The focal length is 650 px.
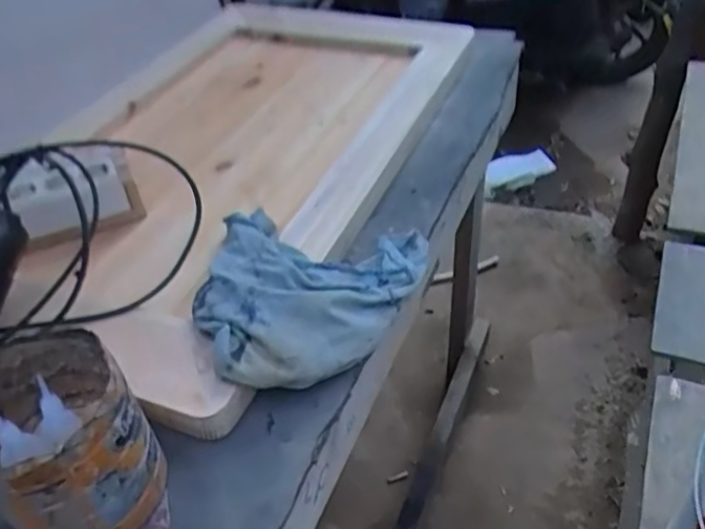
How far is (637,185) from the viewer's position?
2124 millimetres

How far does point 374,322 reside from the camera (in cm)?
67.2

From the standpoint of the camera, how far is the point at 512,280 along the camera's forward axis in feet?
6.560

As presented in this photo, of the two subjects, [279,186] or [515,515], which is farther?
[515,515]

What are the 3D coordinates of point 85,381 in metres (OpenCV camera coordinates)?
(-0.235, 0.103, 0.574)

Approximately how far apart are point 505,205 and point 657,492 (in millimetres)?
1896

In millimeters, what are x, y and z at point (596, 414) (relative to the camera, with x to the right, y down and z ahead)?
(620, 380, 1659)

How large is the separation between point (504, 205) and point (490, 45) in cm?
135.1

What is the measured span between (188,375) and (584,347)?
140.7 cm

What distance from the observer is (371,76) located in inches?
45.95

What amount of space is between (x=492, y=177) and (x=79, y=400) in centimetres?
233.3

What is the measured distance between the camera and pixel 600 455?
1.540 metres

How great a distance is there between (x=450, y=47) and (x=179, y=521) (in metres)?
0.955

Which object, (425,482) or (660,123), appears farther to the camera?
(660,123)

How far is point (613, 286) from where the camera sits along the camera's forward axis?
2.011 metres

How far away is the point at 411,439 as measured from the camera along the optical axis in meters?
1.710

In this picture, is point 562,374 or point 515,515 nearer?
point 515,515

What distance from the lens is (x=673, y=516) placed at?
68.7cm

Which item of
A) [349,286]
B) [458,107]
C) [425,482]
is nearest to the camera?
[349,286]

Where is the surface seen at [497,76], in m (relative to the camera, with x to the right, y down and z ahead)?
(0.264, -0.343, 1.188)

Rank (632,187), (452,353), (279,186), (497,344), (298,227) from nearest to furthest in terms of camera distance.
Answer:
(298,227), (279,186), (452,353), (497,344), (632,187)

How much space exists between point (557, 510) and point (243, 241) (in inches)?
41.53

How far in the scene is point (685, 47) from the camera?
5.775 feet
